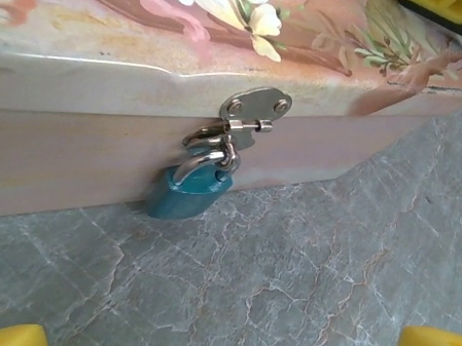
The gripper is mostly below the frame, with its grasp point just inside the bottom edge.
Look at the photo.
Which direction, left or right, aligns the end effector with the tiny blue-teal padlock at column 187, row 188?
Left.
